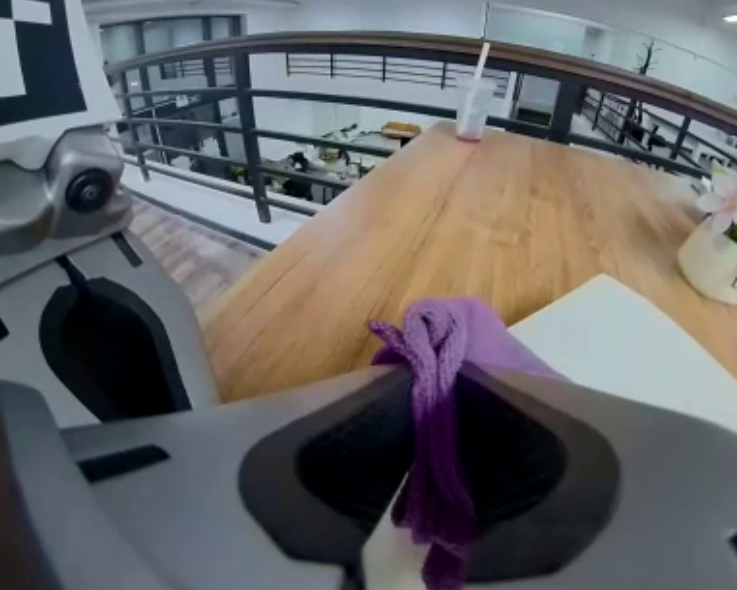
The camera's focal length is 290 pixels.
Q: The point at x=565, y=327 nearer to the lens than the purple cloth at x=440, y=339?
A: no
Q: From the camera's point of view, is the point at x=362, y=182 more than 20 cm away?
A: yes
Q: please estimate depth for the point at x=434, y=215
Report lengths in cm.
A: 36.4 cm
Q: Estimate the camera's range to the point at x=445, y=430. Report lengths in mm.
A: 107 mm
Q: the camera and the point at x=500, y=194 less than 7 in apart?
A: no
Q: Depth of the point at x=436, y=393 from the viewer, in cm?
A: 10.4 cm
